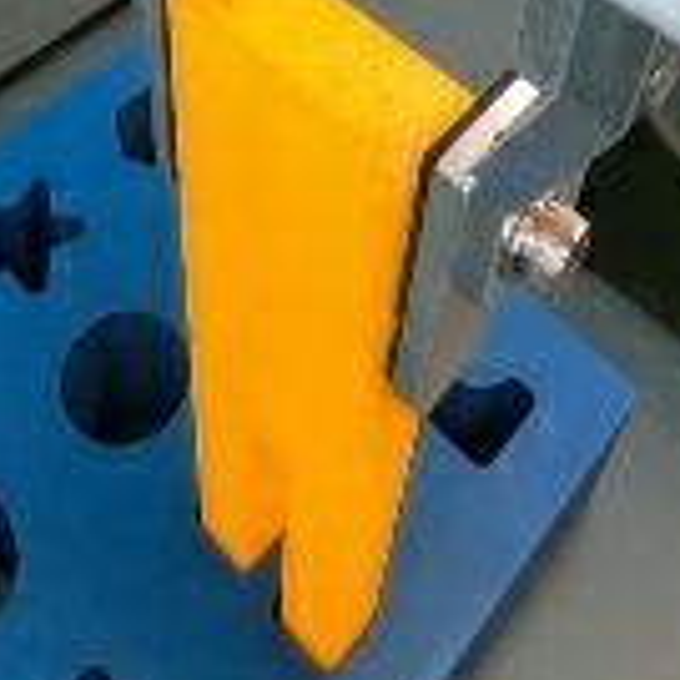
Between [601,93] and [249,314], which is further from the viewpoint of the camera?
[249,314]

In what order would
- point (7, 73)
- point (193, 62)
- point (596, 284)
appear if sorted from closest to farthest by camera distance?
point (193, 62) < point (596, 284) < point (7, 73)

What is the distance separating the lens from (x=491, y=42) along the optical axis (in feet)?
1.468

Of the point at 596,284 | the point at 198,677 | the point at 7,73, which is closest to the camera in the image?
the point at 198,677

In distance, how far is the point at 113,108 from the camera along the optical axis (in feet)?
1.031

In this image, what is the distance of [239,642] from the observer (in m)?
0.213

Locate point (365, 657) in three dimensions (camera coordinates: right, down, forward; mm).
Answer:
(7, 65, 214)

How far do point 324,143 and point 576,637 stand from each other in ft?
0.673

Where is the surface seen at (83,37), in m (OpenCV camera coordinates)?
(-0.140, -0.124, 0.425)

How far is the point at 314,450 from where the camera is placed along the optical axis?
157mm

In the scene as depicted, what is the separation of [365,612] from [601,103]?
128mm

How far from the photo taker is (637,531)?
0.300m

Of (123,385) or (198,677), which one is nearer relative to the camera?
(198,677)

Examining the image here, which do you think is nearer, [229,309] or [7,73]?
[229,309]

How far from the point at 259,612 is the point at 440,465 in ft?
0.220

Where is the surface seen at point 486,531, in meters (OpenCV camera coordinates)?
(0.043, 0.043, 0.237)

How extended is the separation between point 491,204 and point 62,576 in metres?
0.161

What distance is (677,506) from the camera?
1.009ft

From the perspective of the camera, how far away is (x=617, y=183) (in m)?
0.343

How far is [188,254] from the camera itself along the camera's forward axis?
0.158m

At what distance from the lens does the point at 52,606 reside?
212mm

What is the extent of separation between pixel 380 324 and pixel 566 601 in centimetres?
18.5

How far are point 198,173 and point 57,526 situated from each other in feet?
0.391
